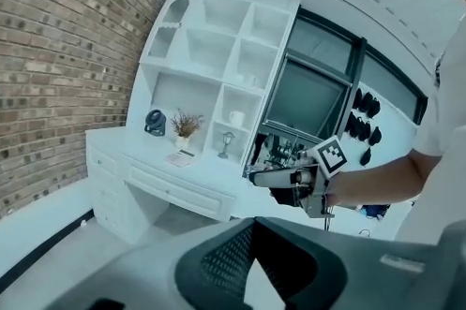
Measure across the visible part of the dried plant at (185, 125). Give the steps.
Real size ≈ 16.4 cm
Edge pixels: (182, 137), (189, 114)
Size in pixels = √((189 - 182)² + (137 - 114)²) = 24 px
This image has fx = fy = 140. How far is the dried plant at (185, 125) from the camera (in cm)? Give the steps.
Distance from the camera = focal length · real size / size in pixels = 140 · 16.4 / 24 = 95.7 cm
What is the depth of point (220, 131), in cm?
100.2
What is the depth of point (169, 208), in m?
1.278
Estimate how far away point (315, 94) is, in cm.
149.7
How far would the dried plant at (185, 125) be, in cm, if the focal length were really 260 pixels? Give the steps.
Distance from the camera = focal length · real size / size in pixels = 260 · 16.4 / 24 = 177.7 cm
